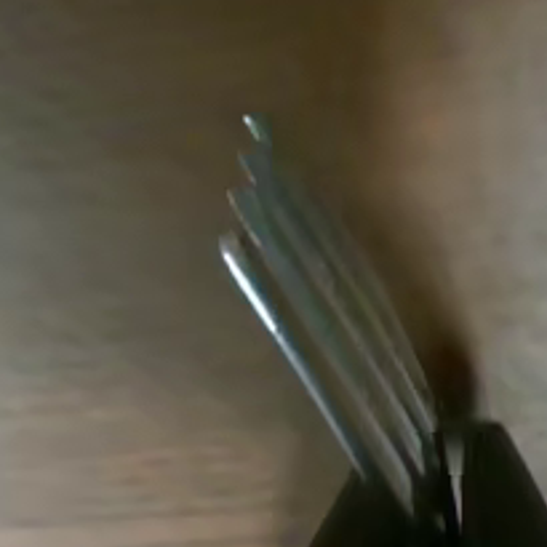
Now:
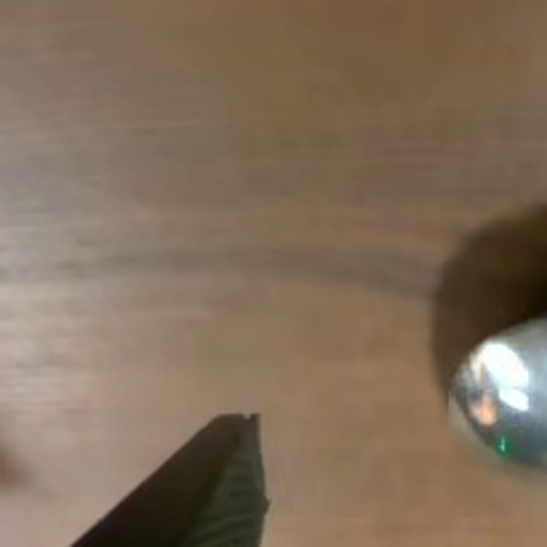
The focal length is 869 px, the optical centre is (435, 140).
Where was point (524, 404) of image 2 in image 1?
out of view
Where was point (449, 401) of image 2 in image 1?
out of view
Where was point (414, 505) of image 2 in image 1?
out of view
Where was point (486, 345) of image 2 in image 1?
out of view
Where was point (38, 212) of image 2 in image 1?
out of view
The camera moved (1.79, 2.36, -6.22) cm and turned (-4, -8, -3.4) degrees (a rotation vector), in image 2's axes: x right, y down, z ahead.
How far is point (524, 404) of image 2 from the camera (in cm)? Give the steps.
Match in image 1: out of view, so can't triangulate
Depth ≈ 18.7 cm
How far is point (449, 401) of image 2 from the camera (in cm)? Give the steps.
Match in image 1: out of view, so can't triangulate
Depth ≈ 19.2 cm
